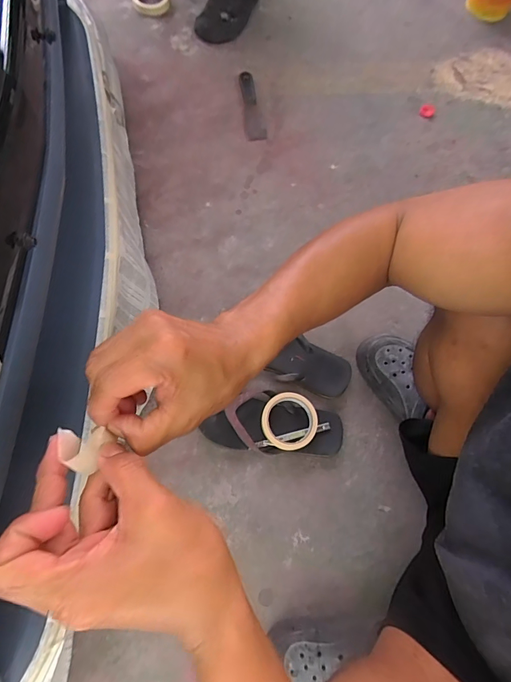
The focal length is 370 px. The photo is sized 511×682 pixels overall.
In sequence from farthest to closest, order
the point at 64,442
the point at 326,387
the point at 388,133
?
the point at 388,133 → the point at 326,387 → the point at 64,442

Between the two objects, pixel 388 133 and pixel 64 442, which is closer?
pixel 64 442

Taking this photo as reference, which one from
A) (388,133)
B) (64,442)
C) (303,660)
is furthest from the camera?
(388,133)

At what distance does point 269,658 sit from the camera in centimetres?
20.9

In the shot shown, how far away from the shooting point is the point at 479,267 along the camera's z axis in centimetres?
27.9

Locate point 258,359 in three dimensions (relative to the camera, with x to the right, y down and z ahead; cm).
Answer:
(0.2, 1.5, 29.7)

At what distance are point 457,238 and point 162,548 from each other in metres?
0.31

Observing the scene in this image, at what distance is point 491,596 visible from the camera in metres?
0.26

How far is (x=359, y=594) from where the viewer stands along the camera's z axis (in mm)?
608

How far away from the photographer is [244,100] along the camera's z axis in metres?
0.94

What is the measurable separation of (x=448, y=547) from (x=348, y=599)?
0.34m

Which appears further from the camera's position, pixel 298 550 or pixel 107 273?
pixel 298 550

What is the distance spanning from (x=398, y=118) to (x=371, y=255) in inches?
33.41

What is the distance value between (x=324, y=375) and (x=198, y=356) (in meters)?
0.49

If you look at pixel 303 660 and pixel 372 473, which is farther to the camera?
pixel 372 473

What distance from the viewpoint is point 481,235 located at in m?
0.28

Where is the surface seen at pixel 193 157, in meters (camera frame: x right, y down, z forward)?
(-0.147, -0.427, 0.863)

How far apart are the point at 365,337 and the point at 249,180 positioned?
44.9 centimetres

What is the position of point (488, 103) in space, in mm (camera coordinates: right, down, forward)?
(640, -654, 1044)

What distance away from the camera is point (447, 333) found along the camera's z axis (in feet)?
1.19

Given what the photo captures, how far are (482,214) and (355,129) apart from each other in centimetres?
78.6

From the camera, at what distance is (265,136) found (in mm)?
912

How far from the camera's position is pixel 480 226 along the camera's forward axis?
0.29 m
